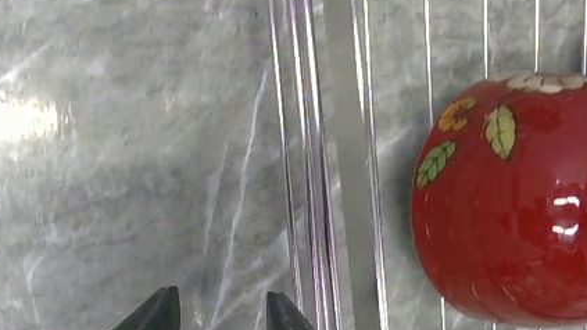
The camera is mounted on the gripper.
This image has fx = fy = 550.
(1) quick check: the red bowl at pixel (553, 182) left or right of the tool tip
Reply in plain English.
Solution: In the photo, the red bowl at pixel (553, 182) is found to the right of the gripper.
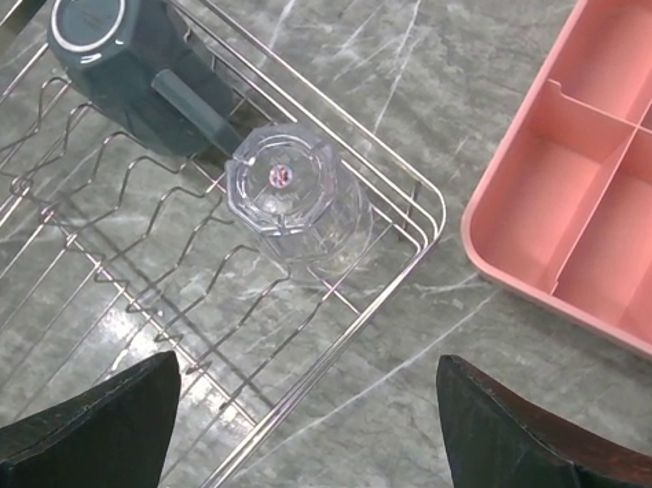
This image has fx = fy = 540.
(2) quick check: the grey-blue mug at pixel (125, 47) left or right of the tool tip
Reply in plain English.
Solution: In the photo, the grey-blue mug at pixel (125, 47) is found to the left of the gripper.
